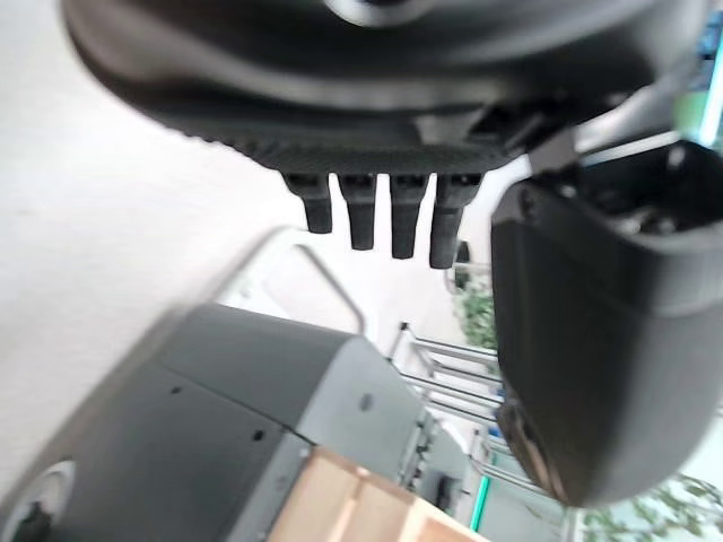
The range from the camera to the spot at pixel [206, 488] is 36.0 cm.
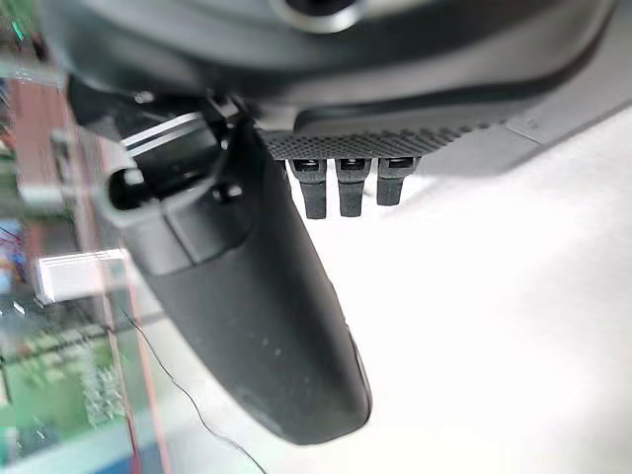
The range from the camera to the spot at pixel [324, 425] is 9.5 cm.
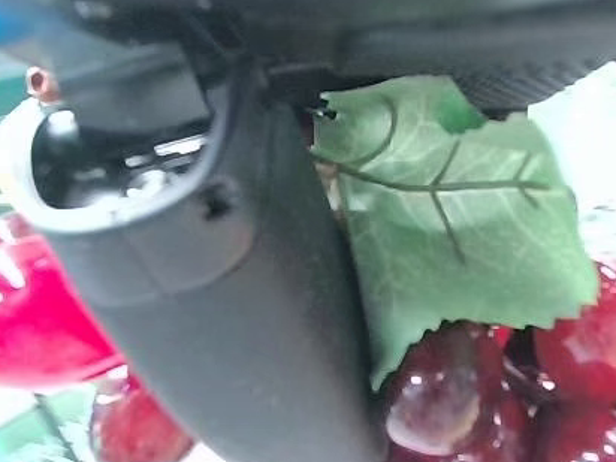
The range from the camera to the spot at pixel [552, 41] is 4.7 cm.
